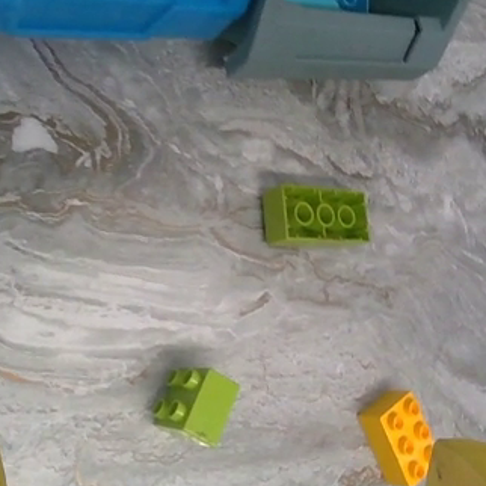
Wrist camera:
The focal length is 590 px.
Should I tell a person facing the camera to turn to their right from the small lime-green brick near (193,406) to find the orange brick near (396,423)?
no
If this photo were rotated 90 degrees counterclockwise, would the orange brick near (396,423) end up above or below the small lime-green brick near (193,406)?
above
